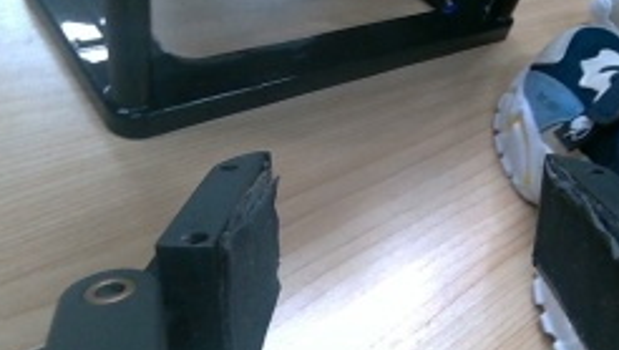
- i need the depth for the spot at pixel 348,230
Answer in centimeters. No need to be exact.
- 23 centimeters
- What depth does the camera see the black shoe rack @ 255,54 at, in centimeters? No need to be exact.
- 28 centimeters
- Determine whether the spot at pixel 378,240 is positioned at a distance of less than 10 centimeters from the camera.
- no
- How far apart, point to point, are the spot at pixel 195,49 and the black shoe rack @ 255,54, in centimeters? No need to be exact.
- 3 centimeters
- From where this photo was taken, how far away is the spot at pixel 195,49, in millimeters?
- 287 millimeters
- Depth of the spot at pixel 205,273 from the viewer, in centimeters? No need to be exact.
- 8 centimeters
